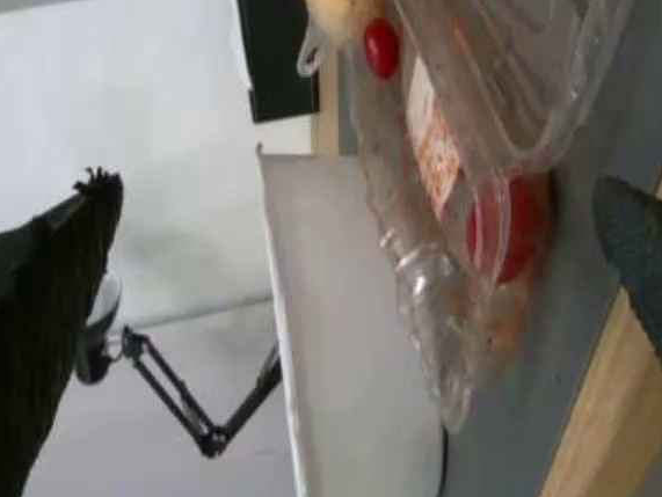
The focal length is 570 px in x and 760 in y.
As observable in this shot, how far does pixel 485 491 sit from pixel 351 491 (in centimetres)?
7.2

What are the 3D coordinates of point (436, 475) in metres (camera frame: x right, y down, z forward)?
(0.065, 0.105, 0.364)

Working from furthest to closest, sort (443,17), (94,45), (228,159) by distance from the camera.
(228,159) > (94,45) > (443,17)

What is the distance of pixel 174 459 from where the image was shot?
1308mm

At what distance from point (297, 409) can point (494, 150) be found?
171mm

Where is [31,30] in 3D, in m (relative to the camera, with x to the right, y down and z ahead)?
(-0.425, -0.232, 0.777)

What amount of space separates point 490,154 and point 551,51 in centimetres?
2.9

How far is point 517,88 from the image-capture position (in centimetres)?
17.5

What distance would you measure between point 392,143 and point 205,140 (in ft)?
2.207

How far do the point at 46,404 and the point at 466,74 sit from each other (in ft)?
0.490

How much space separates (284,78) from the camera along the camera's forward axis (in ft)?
2.412

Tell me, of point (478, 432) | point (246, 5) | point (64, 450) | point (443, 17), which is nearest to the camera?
point (443, 17)

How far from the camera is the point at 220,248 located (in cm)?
107.5

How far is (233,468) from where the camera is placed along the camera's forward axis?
135.9 centimetres

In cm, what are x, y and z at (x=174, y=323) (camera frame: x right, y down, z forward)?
(-31.5, 11.1, 114.4)

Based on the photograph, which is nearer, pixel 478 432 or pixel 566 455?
pixel 566 455

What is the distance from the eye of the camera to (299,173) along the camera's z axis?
368 mm

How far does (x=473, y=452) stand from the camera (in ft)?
1.034

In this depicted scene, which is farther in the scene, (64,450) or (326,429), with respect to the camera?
(64,450)

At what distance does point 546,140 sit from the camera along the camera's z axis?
6.06 inches

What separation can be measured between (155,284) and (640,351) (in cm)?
103.5

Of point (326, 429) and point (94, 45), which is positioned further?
point (94, 45)

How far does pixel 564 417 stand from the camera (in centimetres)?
20.6
